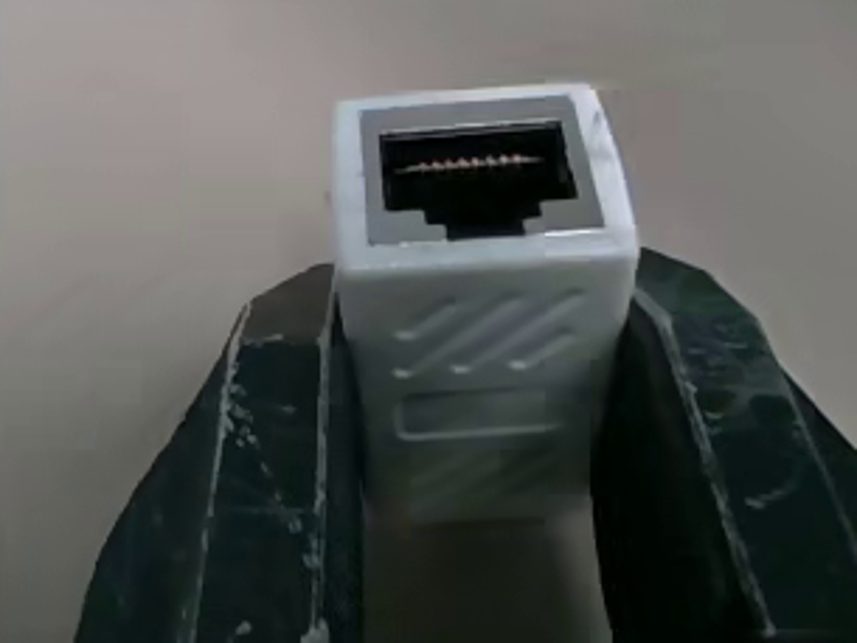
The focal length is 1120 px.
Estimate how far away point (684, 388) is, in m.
0.069
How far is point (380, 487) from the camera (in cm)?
8.6
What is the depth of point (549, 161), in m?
0.083
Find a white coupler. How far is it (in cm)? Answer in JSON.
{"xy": [484, 290], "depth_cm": 7.6}
